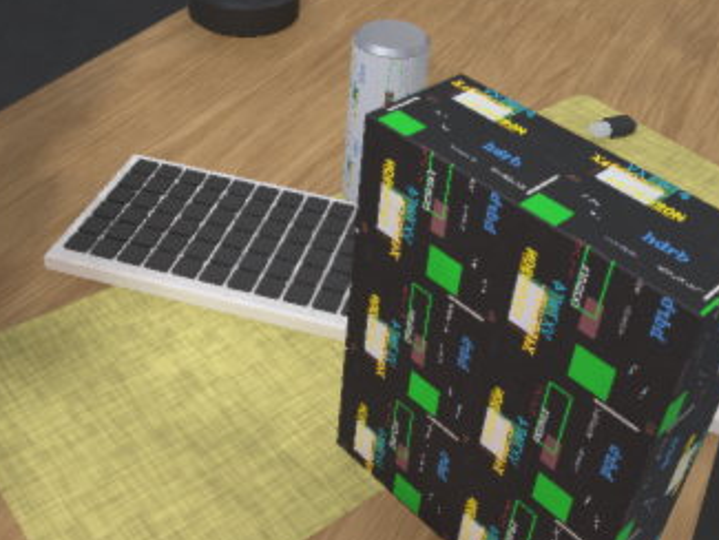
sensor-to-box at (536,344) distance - 36.8 cm
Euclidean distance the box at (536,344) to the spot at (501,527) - 11.4 cm
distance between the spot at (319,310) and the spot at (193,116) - 27.3 cm
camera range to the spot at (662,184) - 36.1 cm
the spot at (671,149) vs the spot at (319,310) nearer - The spot at (319,310)
